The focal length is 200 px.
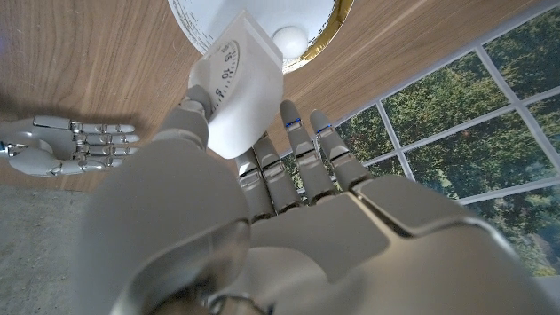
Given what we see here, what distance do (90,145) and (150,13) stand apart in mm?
285

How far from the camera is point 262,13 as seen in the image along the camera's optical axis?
30.6cm

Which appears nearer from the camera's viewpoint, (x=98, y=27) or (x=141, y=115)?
(x=98, y=27)

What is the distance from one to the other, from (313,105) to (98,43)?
1.402 feet

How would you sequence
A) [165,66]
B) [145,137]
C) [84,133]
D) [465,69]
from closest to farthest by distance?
[165,66] → [84,133] → [465,69] → [145,137]

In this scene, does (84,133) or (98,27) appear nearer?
(98,27)

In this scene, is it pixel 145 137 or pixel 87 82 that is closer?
pixel 87 82

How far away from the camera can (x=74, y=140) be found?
1.240 feet

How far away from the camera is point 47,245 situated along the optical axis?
24.63 inches

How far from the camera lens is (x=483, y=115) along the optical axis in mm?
405

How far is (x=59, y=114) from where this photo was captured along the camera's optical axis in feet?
1.343

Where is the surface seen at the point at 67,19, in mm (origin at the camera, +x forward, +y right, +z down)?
(271, -295, -177)

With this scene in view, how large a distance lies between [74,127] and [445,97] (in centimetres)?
77.3

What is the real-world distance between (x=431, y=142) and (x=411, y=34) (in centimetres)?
21.2

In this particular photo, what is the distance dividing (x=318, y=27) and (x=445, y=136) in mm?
345

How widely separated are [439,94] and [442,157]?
130 millimetres

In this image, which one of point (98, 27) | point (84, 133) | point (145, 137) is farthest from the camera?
point (145, 137)

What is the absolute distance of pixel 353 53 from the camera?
40.1 cm

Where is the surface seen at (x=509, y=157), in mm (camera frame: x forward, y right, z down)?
(378, 421, 0)

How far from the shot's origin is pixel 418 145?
462 mm

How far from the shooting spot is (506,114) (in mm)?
387

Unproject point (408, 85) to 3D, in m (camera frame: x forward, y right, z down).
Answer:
(0.490, 0.308, -0.158)

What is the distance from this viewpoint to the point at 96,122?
1.458ft
